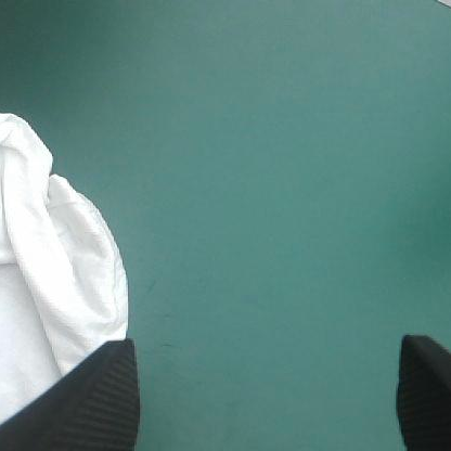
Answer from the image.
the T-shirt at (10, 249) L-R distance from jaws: Left 17.1 cm.
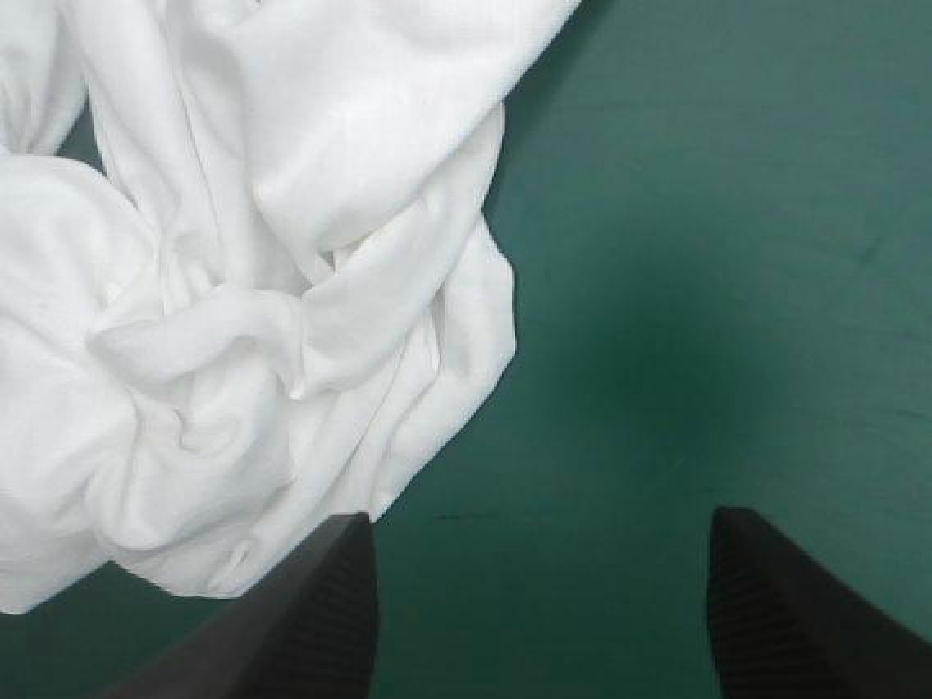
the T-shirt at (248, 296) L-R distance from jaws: Left 7.6 cm.
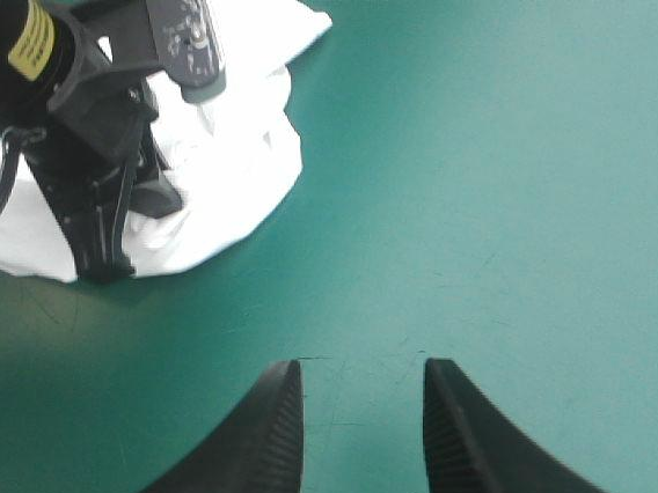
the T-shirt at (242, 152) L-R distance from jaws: Left 7.8 cm.
